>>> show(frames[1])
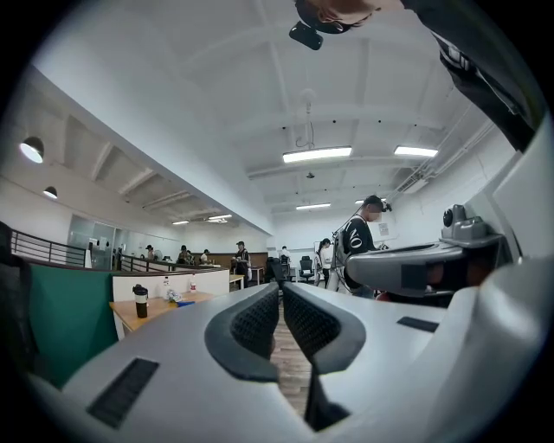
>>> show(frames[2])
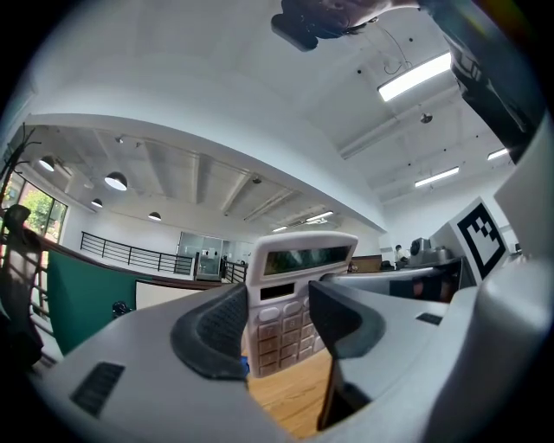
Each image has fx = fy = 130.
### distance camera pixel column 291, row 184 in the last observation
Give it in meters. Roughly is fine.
I'd estimate 1.6 m.

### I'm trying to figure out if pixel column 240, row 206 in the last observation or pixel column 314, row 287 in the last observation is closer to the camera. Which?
Pixel column 314, row 287 in the last observation is nearer the lens.

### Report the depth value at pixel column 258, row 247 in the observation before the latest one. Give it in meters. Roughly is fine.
About 5.6 m.

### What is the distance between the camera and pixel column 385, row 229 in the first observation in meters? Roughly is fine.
4.7 m from the camera.

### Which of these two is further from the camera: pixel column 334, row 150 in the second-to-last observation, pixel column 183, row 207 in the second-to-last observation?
Pixel column 183, row 207 in the second-to-last observation sits farther back.

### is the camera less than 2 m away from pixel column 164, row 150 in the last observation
No.

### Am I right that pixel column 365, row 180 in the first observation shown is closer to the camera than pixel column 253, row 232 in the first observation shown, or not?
Yes.

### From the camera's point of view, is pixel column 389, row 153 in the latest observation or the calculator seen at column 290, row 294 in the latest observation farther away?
pixel column 389, row 153 in the latest observation

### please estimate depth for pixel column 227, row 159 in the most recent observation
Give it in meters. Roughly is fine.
1.2 m from the camera.

